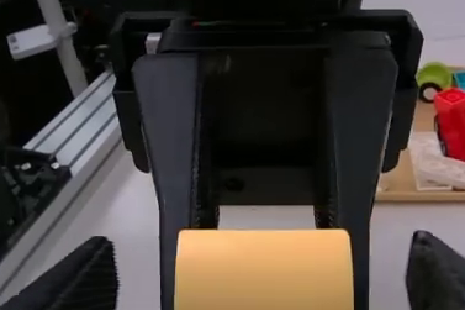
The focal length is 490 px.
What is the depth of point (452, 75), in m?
0.626
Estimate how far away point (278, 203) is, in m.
0.177
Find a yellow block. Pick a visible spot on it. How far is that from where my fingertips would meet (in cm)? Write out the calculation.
Where the fingertips would meet: pixel (260, 261), depth ≈ 9.5 cm
Yellow block: pixel (264, 297), depth ≈ 8.4 cm
Forward = object depth − fingertip depth = 8.4 − 9.5 = -1.1 cm
Right of the fingertips ≈ 0.1 cm
Down from the fingertips ≈ 0.2 cm
Distance = √(forward² + right² + down²) = √((-1.1)² + 0.1² + 0.2²) = 1.1 cm
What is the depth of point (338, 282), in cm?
8.5
